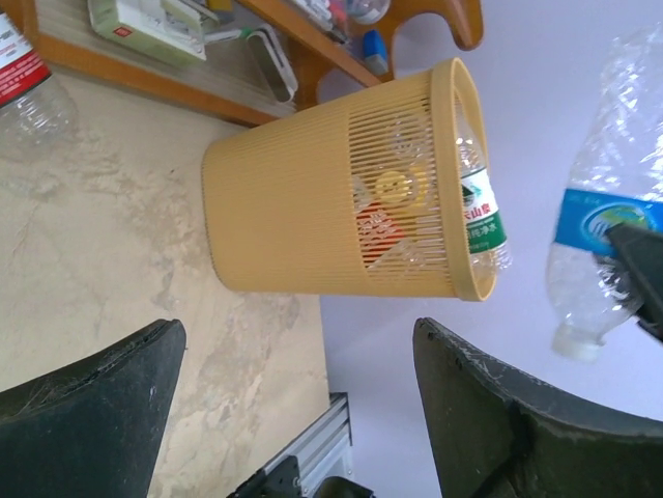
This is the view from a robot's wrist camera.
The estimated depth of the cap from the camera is 31.1 centimetres.
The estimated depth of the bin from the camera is 44.3 centimetres.
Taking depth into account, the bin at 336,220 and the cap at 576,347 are 23.2 centimetres apart.
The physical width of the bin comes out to 20.0 centimetres.
